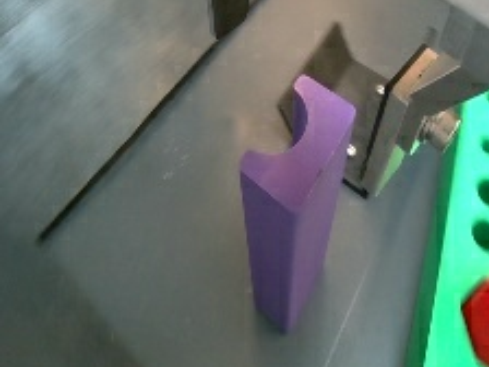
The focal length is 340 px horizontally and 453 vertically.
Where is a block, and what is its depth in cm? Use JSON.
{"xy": [289, 197], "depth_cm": 15.7}
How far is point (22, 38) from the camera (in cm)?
30.3
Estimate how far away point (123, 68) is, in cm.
35.1
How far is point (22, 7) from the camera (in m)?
0.305
